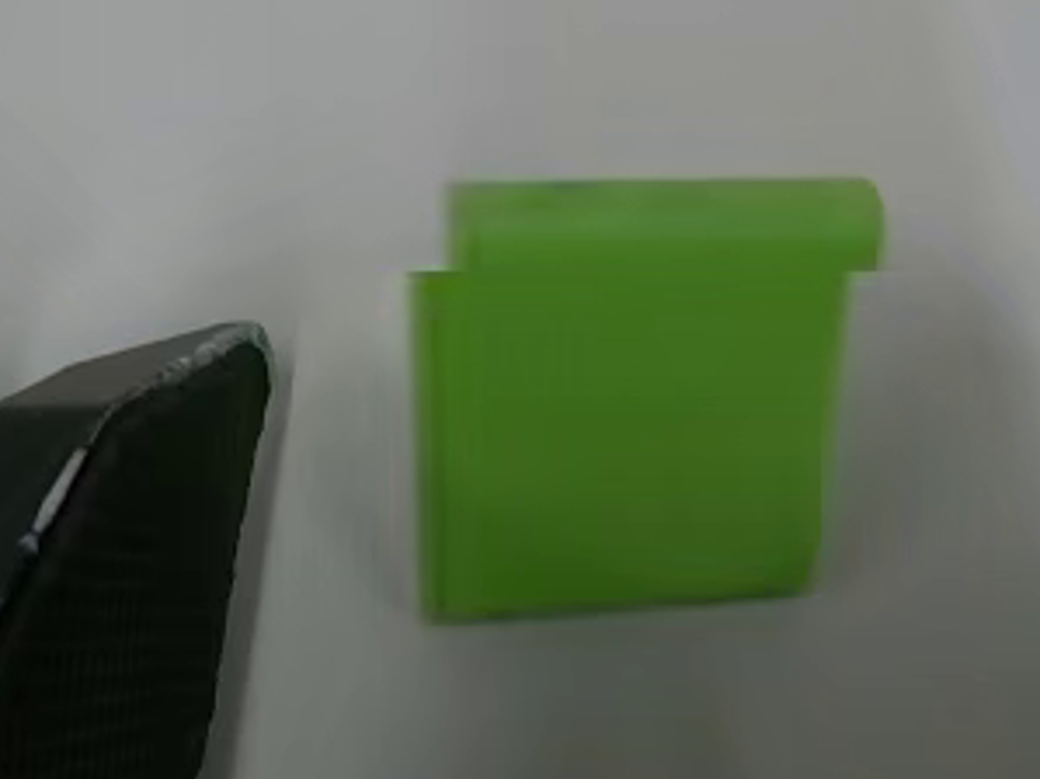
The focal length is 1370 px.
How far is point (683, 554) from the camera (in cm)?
10.5
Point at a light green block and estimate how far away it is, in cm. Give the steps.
Location: (631, 384)
Opposite edges: (648, 179), (648, 606)
Apparent span = 606 - 179 = 427 px
Physical span: about 3.3 cm
Depth = focal length * physical span / apparent span = 1370 * 3.3 / 427 = 10.6 cm
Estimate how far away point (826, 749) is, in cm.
10.2
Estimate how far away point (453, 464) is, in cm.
10.0
